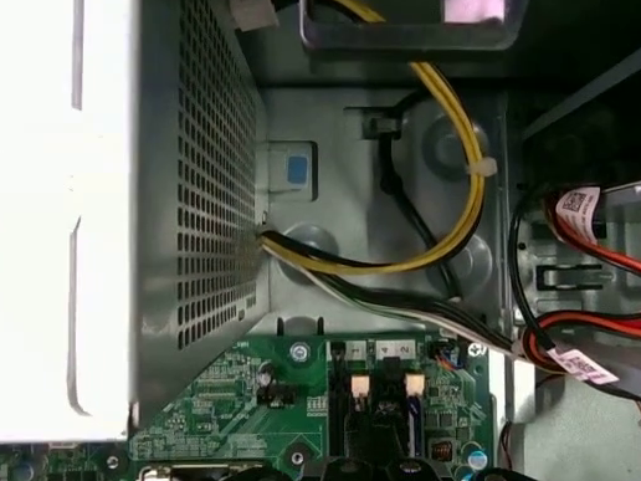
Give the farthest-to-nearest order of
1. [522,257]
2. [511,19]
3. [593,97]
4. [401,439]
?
[522,257] > [401,439] > [593,97] > [511,19]

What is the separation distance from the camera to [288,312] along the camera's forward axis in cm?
21.5

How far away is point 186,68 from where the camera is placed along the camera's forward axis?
9.1 cm

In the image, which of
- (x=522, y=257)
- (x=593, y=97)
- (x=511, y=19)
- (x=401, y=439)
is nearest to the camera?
(x=511, y=19)

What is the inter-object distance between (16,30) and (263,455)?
0.594ft

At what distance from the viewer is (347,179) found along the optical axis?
219 mm

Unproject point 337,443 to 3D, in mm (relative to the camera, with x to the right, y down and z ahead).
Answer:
(7, 81, 196)

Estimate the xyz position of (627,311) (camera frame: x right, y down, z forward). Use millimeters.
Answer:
(134, 31, 208)

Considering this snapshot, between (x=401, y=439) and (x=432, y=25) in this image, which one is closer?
(x=432, y=25)

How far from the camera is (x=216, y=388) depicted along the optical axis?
205mm

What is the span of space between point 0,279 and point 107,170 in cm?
1.9

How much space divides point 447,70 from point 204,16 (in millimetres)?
123

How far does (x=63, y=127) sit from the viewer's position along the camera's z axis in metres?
0.065

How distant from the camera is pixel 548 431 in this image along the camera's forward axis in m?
0.218

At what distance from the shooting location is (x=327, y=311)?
0.704 ft

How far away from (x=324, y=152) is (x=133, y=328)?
0.541 ft

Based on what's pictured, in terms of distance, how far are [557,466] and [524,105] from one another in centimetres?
16.4

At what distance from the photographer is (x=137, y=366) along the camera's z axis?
0.065 metres

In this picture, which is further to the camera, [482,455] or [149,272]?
[482,455]

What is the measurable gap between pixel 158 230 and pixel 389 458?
81mm

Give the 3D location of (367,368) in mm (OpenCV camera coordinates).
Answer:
(19, 52, 202)

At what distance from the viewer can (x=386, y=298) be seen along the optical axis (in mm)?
202

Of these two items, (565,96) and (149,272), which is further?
(565,96)
